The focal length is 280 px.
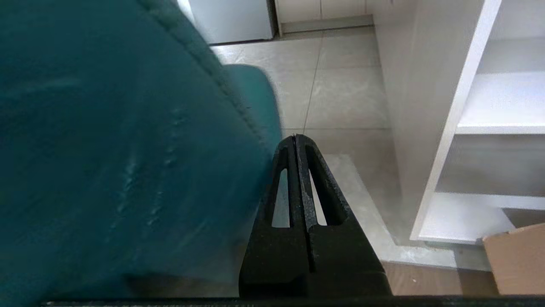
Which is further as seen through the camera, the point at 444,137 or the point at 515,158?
the point at 515,158

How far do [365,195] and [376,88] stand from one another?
690 millimetres

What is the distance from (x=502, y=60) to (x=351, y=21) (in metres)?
1.601

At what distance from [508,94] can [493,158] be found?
1.368ft

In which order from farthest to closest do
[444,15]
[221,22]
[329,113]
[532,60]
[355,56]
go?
[221,22]
[355,56]
[329,113]
[532,60]
[444,15]

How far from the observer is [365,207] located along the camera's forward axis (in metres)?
0.879

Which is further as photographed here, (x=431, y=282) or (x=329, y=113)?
(x=329, y=113)

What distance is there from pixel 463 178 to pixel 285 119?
0.764 m

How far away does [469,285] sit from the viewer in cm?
67.5

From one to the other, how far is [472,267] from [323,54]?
1.435 metres

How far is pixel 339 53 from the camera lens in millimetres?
1747

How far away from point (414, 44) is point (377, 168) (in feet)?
1.499

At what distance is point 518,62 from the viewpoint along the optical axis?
21.54 inches

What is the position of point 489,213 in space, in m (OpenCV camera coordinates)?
(0.542, 0.145, 0.682)

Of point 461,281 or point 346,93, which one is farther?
point 346,93

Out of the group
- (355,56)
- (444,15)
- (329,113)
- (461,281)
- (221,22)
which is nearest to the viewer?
(444,15)

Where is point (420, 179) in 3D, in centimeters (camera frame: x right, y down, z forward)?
(32.0, 5.3, 59.5)

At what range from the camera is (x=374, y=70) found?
59.67 inches

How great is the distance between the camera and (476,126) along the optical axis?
0.436m

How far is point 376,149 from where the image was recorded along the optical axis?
1061 mm

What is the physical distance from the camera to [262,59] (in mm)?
1873

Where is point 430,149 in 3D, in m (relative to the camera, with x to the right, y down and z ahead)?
(0.304, -0.010, 0.527)

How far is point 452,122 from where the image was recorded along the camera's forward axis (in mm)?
437
